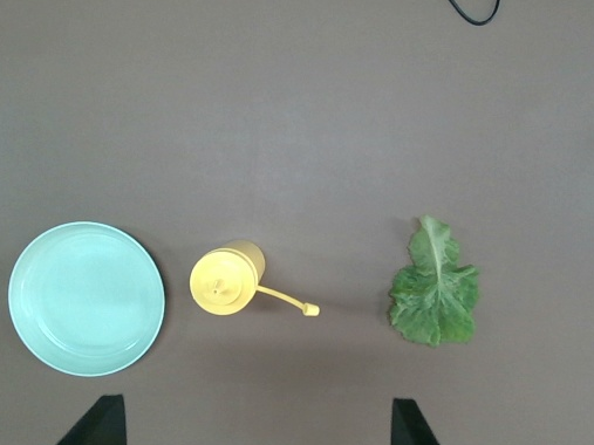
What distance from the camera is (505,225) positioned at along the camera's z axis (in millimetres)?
592

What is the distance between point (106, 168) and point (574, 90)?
0.612 m

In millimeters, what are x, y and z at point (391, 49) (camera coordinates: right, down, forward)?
(121, -219, 587)

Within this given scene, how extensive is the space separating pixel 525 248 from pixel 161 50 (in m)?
0.536

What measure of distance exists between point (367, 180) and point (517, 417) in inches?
14.92

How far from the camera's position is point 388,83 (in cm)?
58.7

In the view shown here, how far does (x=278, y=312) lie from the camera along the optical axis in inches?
23.32

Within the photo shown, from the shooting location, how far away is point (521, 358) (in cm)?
59.7

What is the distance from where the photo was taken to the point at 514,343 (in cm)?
59.6

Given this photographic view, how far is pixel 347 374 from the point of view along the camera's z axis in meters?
0.595

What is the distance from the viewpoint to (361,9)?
0.585 m

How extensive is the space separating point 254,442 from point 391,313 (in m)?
0.254

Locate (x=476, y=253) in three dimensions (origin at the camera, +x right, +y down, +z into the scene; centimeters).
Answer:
(23.5, 4.1, 59.3)

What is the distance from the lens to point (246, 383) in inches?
23.40

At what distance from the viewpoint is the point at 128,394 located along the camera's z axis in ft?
1.948

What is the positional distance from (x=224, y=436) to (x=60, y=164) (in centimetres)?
42.0

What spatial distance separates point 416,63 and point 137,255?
432mm

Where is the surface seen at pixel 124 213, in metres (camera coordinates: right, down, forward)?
(-0.224, -0.011, 0.588)
